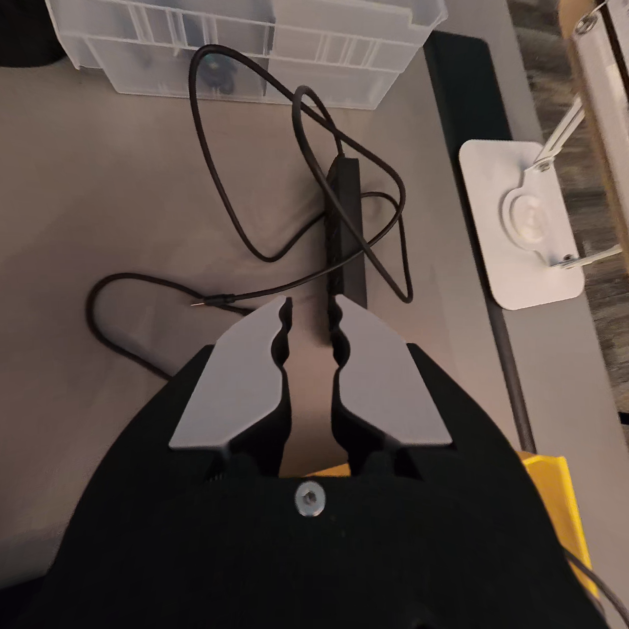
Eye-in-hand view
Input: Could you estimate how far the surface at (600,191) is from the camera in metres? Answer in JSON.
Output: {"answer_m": 1.596}
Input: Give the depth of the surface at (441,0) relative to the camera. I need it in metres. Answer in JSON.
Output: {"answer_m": 0.219}
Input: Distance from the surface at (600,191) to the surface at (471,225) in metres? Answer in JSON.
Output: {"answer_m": 2.085}
